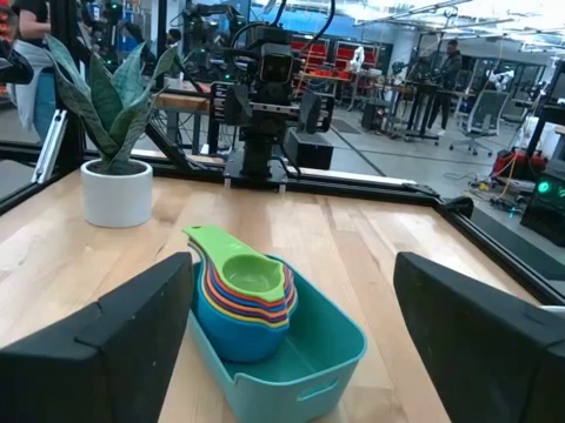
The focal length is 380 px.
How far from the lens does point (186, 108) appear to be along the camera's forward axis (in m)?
1.854

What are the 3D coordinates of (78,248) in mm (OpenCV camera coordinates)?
(-246, 45, 443)

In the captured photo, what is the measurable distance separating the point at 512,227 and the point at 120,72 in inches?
143.13

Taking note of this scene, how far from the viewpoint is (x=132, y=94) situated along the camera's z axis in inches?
19.57

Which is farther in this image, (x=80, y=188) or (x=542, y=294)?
(x=80, y=188)

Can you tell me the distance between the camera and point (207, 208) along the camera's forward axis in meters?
0.616

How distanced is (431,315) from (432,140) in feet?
19.048

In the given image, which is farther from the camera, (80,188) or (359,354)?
(80,188)

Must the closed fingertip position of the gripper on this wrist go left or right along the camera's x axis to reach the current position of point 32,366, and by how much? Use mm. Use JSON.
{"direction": "left", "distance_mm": 33}

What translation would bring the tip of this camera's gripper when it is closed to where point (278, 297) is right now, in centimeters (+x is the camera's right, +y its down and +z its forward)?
(-0.8, 4.7, 18.0)

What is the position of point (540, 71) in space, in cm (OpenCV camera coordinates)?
(303.9, -165.8, 460.5)

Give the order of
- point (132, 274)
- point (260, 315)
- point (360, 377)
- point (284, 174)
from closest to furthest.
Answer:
point (260, 315), point (360, 377), point (132, 274), point (284, 174)

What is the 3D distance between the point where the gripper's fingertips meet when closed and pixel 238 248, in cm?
22.9

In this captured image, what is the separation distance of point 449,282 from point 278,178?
2.171 ft

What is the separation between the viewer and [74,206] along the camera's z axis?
553 mm

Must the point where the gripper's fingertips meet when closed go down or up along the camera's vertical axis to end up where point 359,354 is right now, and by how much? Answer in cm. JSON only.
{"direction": "down", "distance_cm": 7.8}

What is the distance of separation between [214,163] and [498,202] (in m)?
3.805

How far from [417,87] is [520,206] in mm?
2046

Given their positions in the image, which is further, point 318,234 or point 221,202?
point 221,202

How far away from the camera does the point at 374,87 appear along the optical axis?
5.069 meters

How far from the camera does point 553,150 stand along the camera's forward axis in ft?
12.482

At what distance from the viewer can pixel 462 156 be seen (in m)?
4.928

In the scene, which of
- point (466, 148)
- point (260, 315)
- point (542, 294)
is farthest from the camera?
point (466, 148)

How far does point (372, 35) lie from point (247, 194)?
5.061 m

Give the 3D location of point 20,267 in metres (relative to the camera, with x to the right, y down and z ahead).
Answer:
(-0.279, 0.060, 0.388)

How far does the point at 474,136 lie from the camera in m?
5.081

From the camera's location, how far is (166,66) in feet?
1.505
